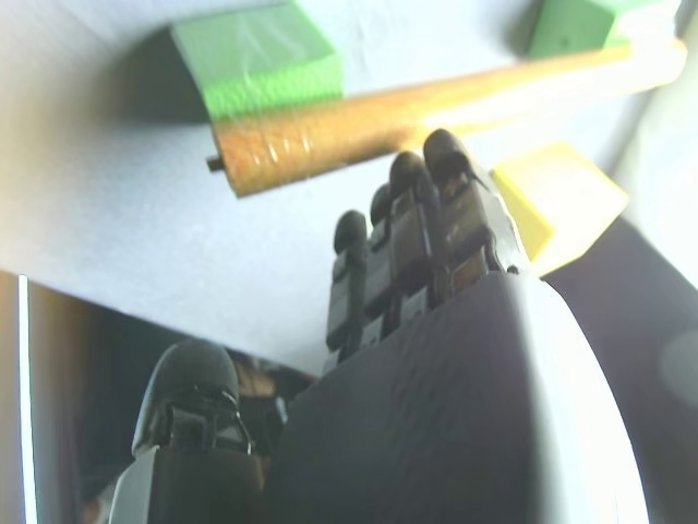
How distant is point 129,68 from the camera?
143 millimetres

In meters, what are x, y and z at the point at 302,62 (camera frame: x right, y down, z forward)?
(-0.023, -0.069, 0.114)

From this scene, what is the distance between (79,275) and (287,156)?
182 millimetres

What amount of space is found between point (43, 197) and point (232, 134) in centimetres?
12.7

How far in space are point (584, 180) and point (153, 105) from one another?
1.168 feet

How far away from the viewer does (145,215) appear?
205 millimetres

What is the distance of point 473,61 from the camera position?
0.211m

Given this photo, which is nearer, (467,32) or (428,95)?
(428,95)

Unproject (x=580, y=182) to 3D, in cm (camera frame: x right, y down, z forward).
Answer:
(20.0, -9.2, 34.5)

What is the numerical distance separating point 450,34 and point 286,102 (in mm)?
123

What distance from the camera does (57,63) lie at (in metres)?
0.131

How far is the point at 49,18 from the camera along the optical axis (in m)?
0.120

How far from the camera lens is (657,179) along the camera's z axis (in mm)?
451

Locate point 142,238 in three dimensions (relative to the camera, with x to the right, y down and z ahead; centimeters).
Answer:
(-14.0, -2.4, 21.7)

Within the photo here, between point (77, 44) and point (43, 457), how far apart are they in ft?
1.268

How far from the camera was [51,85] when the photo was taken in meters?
0.135

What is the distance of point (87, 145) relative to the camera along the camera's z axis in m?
0.160

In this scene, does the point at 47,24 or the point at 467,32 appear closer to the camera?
the point at 47,24

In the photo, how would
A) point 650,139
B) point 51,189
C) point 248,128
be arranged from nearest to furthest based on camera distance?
point 248,128, point 51,189, point 650,139

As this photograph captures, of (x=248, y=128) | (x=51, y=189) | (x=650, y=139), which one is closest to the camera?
(x=248, y=128)

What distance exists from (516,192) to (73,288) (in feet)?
1.158

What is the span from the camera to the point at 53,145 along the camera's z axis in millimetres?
153

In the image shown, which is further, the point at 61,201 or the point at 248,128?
the point at 61,201
